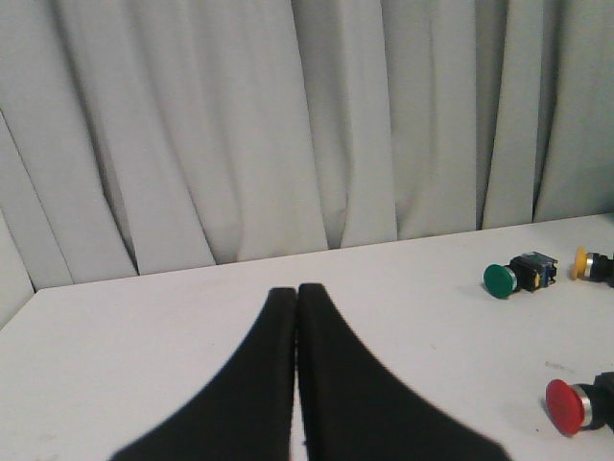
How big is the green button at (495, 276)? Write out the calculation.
Real size ~ 3.8 cm
Endpoints: (487, 268), (511, 292)
Apparent size = sqrt((511 - 487)**2 + (292 - 268)**2) = 34 px
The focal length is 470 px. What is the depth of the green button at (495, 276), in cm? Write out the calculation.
Distance from the camera = focal length * real size / apparent size = 470 * 3.8 / 34 = 52.5 cm
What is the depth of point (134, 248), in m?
0.675
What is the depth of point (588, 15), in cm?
59.1
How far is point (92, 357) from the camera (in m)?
0.525
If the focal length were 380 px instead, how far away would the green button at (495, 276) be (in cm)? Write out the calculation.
Distance from the camera = focal length * real size / apparent size = 380 * 3.8 / 34 = 42.5 cm
